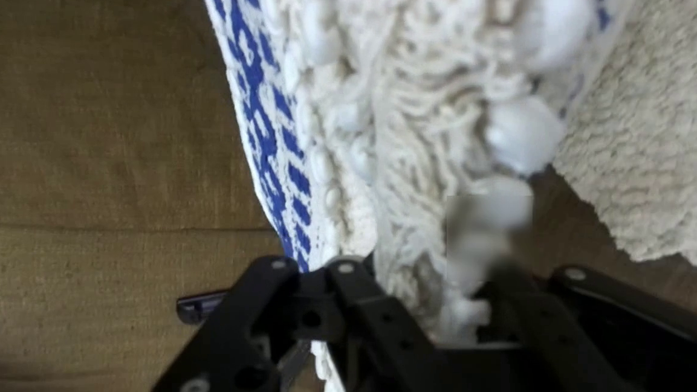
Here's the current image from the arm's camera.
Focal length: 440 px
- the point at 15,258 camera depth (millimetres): 577
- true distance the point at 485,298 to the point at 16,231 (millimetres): 635
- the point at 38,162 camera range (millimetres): 515
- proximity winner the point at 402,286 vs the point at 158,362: point at 402,286
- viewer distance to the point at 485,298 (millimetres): 115
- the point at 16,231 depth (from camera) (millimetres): 556
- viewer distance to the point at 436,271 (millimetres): 117
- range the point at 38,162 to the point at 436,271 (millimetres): 558
